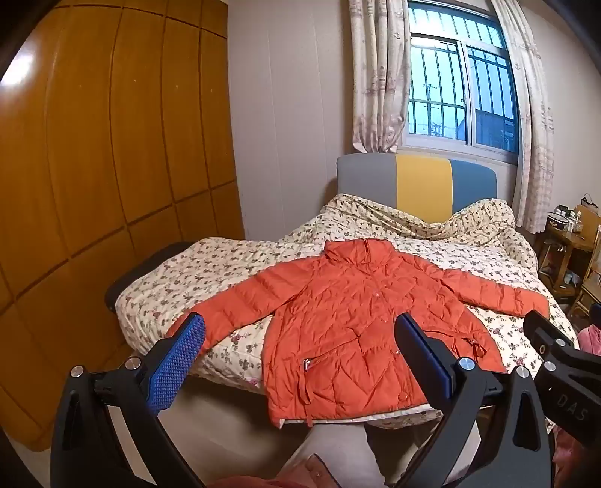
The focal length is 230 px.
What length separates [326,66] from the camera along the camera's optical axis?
1.322 meters

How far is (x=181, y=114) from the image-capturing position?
121.4 centimetres

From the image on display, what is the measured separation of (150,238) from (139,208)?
0.195 m

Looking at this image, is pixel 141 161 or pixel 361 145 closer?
pixel 141 161

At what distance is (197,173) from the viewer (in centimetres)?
149.1

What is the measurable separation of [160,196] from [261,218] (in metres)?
1.015

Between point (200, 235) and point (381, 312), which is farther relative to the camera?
point (200, 235)

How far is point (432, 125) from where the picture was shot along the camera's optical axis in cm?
148.9

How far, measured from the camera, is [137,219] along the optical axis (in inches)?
41.63

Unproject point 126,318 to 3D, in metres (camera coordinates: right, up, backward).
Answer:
(-0.594, -0.229, -0.605)

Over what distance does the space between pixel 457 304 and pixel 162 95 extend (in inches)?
69.25

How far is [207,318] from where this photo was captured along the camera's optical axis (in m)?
0.531

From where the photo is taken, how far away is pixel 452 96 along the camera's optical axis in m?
1.302

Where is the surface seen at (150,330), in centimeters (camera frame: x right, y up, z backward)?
(-44.7, -23.6, -55.7)

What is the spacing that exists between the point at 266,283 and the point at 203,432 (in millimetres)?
702

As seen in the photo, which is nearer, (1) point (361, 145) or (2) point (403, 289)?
(2) point (403, 289)

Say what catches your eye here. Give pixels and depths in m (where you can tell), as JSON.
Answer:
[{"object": "orange quilted puffer jacket", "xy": [349, 319], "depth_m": 0.513}, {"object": "wooden wardrobe", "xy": [94, 169]}]

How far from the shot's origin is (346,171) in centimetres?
140.5
